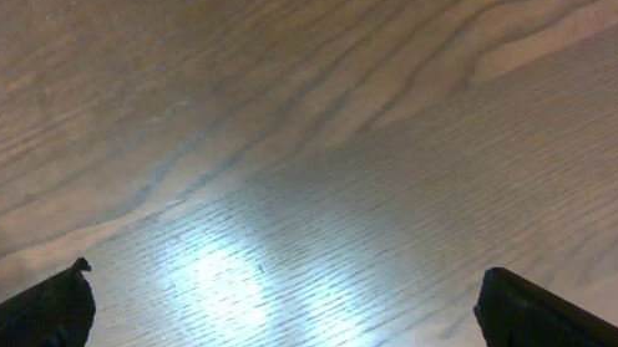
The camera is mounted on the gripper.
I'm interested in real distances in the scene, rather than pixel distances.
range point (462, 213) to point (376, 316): 10.0 centimetres
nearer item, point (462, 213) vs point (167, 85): point (167, 85)
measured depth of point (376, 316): 31.3 centimetres
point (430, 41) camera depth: 25.3 centimetres
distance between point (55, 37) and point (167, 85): 7.1 centimetres
